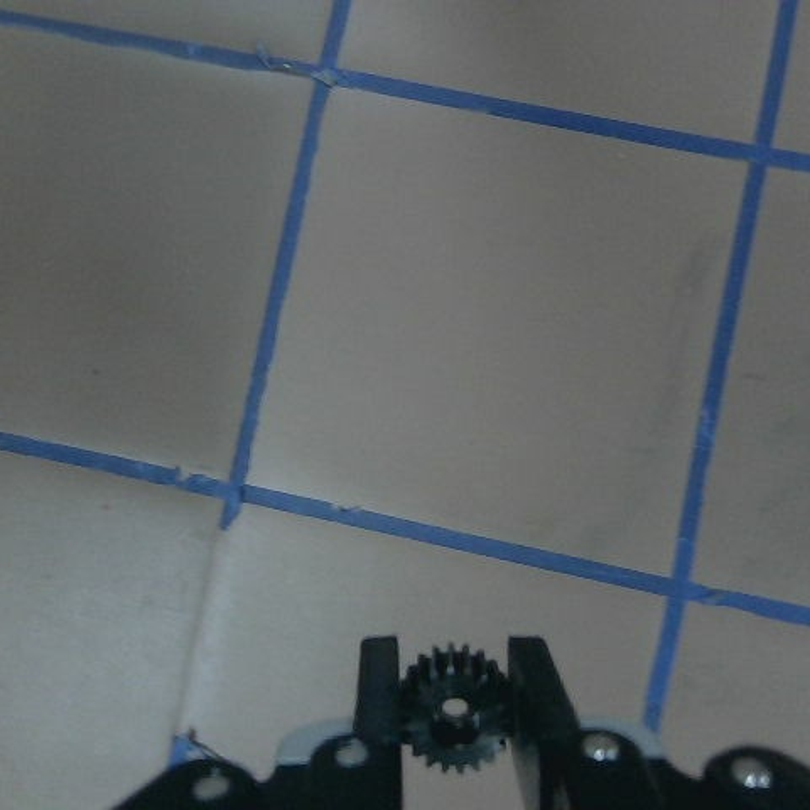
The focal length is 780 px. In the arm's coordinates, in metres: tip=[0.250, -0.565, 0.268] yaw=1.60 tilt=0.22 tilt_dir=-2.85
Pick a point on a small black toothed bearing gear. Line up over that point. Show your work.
Small black toothed bearing gear: at (453, 692)
Where the gripper would land: (452, 687)
Error right in the image ~ 0.000 m
Error up in the image ~ 0.002 m
Image right, in the arm's axes = (cos(yaw), sin(yaw)) = (cos(1.60), sin(1.60)) = (-0.029, 1.000)
Image up, in the arm's axes = (-sin(yaw), cos(yaw)) = (-1.000, -0.029)
Move = error right * image right + error up * image up = 0.000 * (-0.029, 1.000) + 0.002 * (-1.000, -0.029) = (-0.002, 0.000) m
Target = tip + move = (0.250, -0.565) + (-0.002, 0.000) = (0.248, -0.565) m
Distance to move = sqrt((-0.002)**2 + 0.000**2) = 0.002 m
Lined up to begin with (within 0.02 m)? 0.002 < 0.02, so yes
